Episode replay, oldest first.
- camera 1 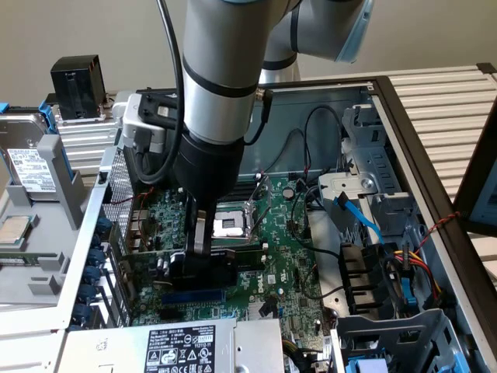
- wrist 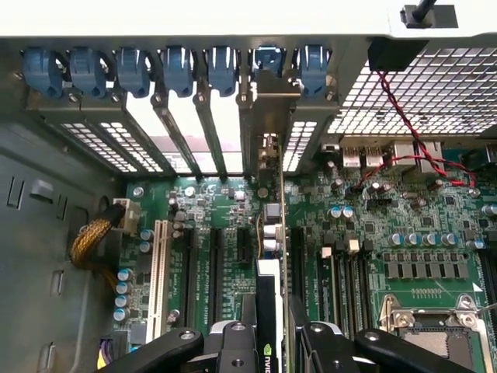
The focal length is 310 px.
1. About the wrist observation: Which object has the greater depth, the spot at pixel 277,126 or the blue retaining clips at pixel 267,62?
The spot at pixel 277,126
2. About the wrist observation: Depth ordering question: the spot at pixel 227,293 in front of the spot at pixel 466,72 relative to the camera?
No
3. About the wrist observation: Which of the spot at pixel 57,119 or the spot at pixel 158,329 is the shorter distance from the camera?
The spot at pixel 57,119
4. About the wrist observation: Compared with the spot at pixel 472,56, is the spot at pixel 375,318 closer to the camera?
No
